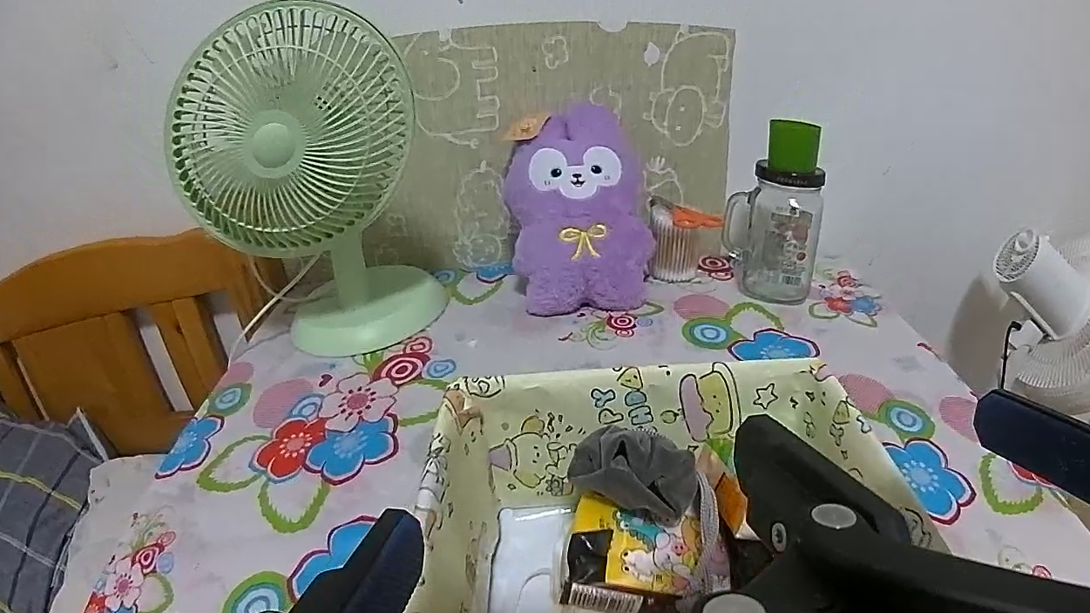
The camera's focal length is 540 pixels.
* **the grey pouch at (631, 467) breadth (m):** 0.034
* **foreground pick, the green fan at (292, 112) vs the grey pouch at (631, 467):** grey pouch
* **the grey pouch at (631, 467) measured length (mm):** 56
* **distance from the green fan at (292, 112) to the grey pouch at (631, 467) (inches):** 13.2
